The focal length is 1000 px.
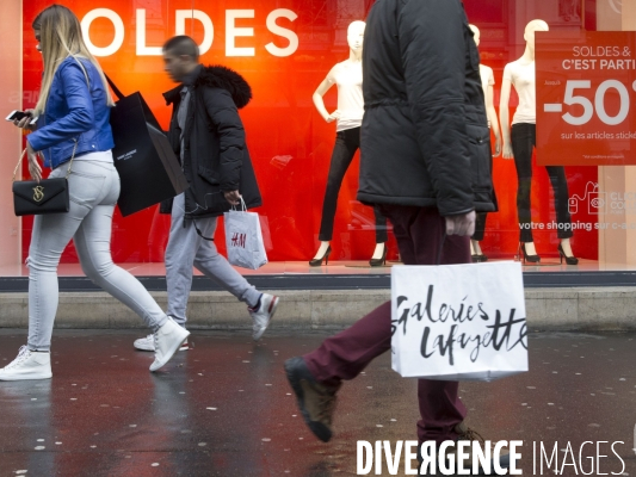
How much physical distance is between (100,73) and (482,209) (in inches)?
110

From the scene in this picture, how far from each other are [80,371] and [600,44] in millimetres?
5150

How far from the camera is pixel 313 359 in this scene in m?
3.78

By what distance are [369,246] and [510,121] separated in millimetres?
1654

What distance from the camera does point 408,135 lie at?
3.65m

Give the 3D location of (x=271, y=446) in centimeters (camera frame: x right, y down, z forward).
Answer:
(-19, 86, 410)

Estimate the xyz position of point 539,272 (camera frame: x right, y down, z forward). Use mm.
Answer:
(1804, 276, 8110)

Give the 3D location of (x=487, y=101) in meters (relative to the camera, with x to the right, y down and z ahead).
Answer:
(1.50, -1.21, 8.83)

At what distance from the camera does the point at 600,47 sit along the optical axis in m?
8.40

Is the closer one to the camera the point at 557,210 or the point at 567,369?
the point at 567,369

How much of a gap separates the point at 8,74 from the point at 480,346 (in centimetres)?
694

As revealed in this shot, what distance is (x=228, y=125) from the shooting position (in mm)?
6378

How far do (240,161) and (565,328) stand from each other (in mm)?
2930

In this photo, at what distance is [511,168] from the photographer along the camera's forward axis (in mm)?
8836

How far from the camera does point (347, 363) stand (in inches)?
147

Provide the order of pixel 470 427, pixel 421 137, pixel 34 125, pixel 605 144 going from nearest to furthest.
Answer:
pixel 421 137 → pixel 470 427 → pixel 34 125 → pixel 605 144

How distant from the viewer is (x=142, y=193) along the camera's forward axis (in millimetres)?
5675

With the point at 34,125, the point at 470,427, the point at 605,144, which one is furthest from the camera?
the point at 605,144

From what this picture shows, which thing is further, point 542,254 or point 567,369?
point 542,254

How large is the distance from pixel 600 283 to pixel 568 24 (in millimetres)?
2265

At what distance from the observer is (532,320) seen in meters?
7.66

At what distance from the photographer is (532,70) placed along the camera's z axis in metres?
8.60

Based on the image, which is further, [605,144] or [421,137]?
[605,144]
